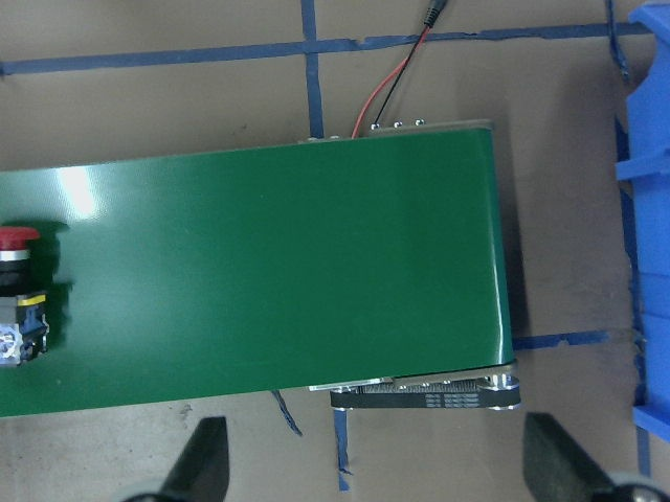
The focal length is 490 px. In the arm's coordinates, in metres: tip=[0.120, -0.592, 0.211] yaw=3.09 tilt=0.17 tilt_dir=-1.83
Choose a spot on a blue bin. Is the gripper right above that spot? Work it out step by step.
Blue bin: pixel (647, 167)
Where the gripper would land: (349, 355)
Gap right in the picture ≈ 0.212 m
Gap up in the picture ≈ 0.120 m
Picture right, in the arm's axes = (cos(yaw), sin(yaw)) = (cos(3.09), sin(3.09)) = (-0.999, 0.052)
Picture up, in the arm's axes = (-sin(yaw), cos(yaw)) = (-0.052, -0.999)
Move = gap right × picture right + gap up × picture up = 0.212 × (-0.999, 0.052) + 0.120 × (-0.052, -0.999) = (-0.218, -0.109) m
New position = tip + move = (0.120, -0.592) + (-0.218, -0.109) = (-0.098, -0.701) m
Length of the move = √((-0.218)² + (-0.109)²) = 0.244 m
Lined up (within 0.02 m)? 0.244 ≥ 0.02, so no
